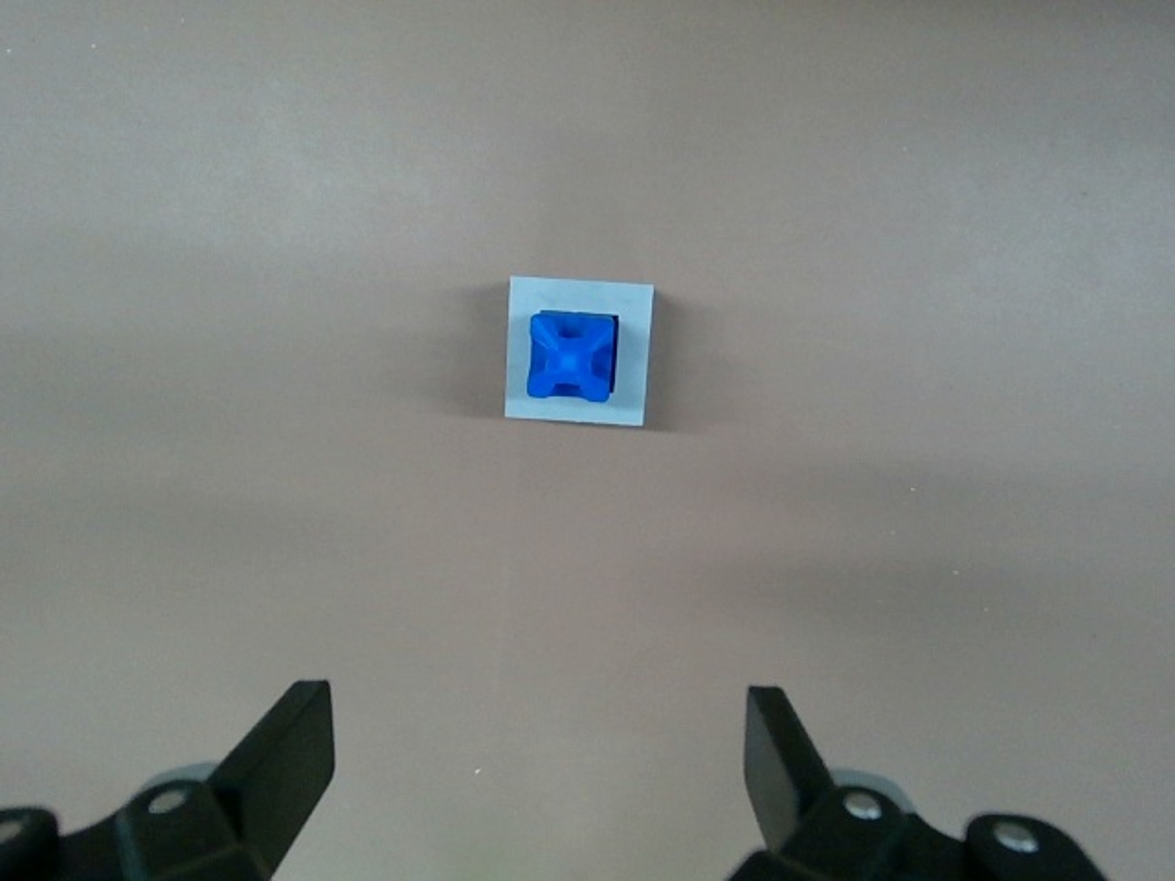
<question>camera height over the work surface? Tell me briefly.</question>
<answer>It's 531 millimetres up.</answer>
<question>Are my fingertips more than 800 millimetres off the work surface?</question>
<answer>no</answer>
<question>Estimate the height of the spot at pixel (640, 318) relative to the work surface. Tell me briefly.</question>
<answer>Its height is 80 millimetres.</answer>
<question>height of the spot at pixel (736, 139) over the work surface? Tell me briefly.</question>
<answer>Its height is 0 millimetres.</answer>
